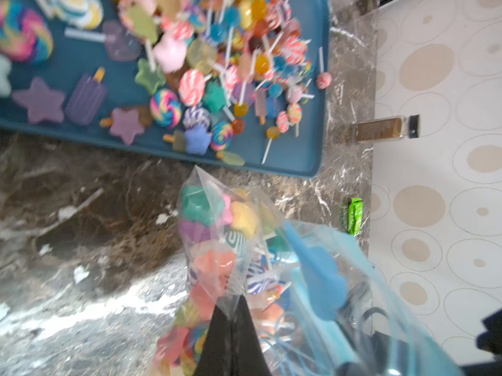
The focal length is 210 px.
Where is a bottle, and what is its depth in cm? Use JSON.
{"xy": [398, 127], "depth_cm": 41.6}
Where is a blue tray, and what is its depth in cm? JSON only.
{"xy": [298, 161], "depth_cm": 30.5}
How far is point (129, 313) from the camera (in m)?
0.16
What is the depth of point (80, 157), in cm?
13.6
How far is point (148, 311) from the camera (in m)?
0.17
